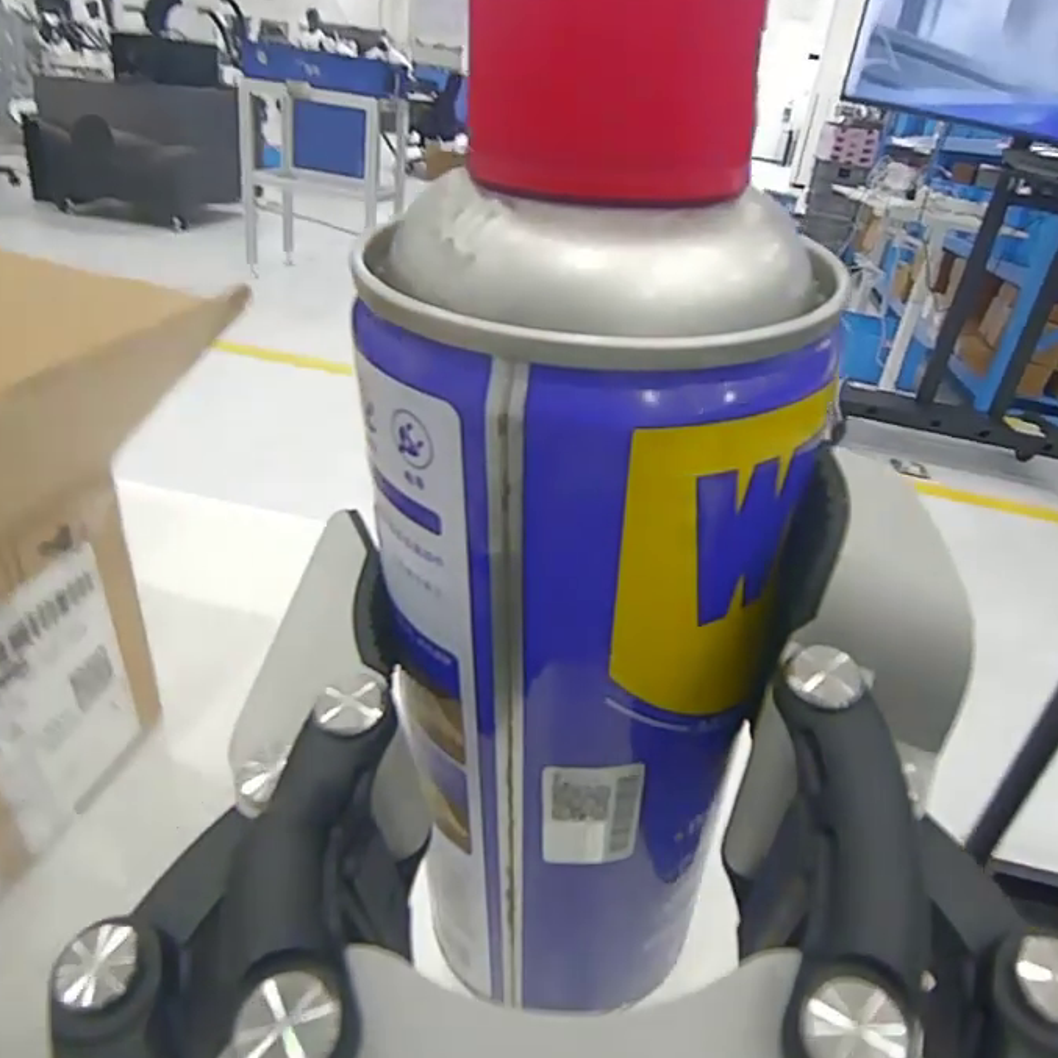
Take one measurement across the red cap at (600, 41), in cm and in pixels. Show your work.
Actual size: about 2.8 cm
Edge pixels: (471, 38), (759, 45)
Apparent size = sqrt((759 - 471)^2 + (45 - 38)^2) = 288 px
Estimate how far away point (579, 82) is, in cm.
6.9
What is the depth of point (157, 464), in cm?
197.0
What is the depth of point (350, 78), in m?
3.391
